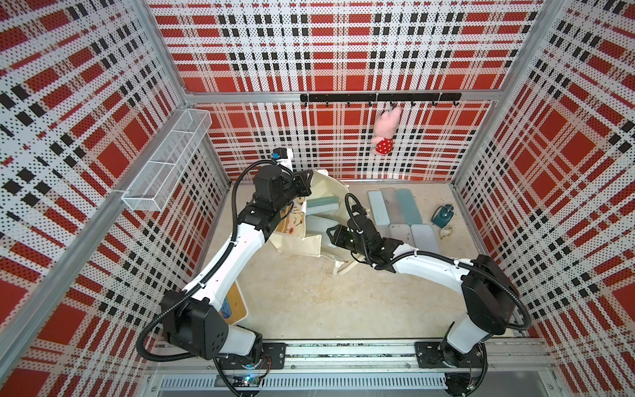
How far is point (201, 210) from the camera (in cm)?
106.0
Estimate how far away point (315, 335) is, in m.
0.79
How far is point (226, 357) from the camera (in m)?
0.74
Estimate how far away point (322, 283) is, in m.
0.90
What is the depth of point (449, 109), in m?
0.98
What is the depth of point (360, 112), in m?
0.99
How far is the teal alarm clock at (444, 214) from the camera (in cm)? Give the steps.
Physical size ≈ 10.5 cm
Edges: (434, 223), (453, 205)
Size in the image = √((453 − 434)² + (223 − 205)²) = 26 px
Focal length ≈ 240 px
Distance = focal length × physical size / size in the image = 240 × 10.5 / 26 = 96.9 cm
